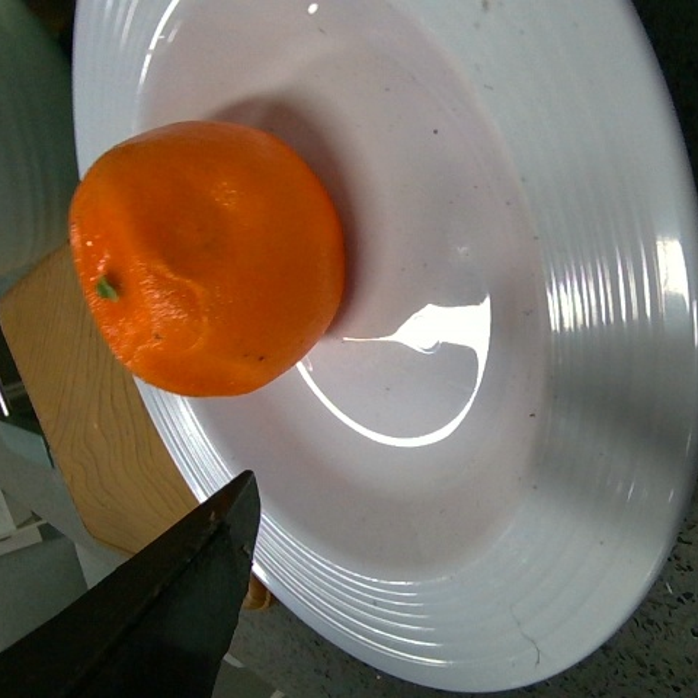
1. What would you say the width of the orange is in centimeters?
7.2
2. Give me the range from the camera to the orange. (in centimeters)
13.4
